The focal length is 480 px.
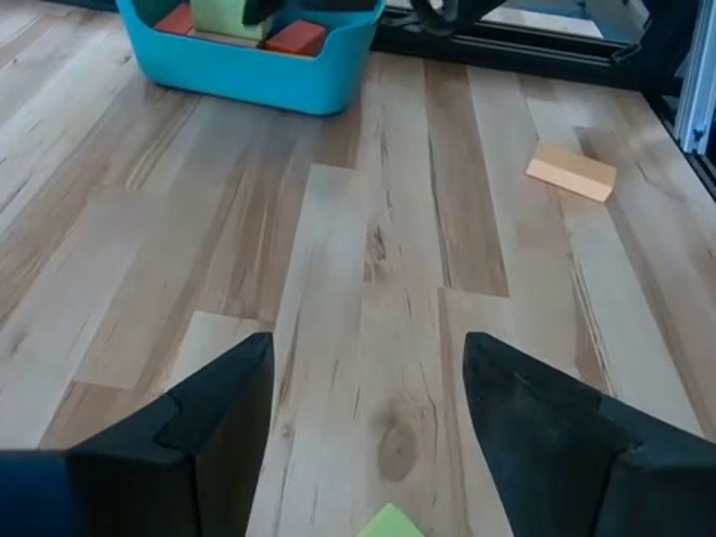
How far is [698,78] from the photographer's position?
1.438 feet

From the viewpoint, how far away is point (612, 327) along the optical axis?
0.943ft

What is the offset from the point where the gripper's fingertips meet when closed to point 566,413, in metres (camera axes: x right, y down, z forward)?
(0.026, 0.001, -0.039)

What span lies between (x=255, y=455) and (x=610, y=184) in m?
0.354

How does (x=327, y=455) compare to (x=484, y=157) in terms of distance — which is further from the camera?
(x=484, y=157)

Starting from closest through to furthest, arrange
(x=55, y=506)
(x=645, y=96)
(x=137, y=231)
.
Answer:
1. (x=55, y=506)
2. (x=137, y=231)
3. (x=645, y=96)

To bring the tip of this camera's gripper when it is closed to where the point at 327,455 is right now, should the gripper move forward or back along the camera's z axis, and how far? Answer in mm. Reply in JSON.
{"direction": "forward", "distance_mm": 102}

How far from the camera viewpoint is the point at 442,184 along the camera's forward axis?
35.5cm

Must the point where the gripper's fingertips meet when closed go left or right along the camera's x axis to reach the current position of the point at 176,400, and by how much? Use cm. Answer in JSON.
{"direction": "left", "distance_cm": 3.1}

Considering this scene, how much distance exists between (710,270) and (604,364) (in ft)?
0.432

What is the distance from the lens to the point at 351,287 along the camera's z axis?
27.8 cm

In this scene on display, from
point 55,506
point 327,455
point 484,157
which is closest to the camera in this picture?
point 55,506

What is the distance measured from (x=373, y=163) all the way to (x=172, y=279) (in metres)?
0.173

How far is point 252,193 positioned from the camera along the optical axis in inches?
12.57

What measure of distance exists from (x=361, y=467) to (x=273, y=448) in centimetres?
3.9

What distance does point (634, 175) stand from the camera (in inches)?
15.78

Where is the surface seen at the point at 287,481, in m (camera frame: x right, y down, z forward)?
(-0.030, 0.090, 0.201)

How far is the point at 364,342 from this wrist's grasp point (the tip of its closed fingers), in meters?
0.145

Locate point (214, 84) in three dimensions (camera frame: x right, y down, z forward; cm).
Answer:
(-11.5, -14.7, 37.9)

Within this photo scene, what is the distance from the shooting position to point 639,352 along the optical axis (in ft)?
0.910

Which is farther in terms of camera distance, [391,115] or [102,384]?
[391,115]

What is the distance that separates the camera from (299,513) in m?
0.194

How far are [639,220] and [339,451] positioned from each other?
0.283 meters

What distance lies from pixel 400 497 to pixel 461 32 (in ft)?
1.490

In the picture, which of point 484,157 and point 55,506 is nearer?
point 55,506

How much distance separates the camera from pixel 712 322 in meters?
0.301

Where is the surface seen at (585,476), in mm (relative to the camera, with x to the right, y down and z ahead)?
(31, 28, 67)
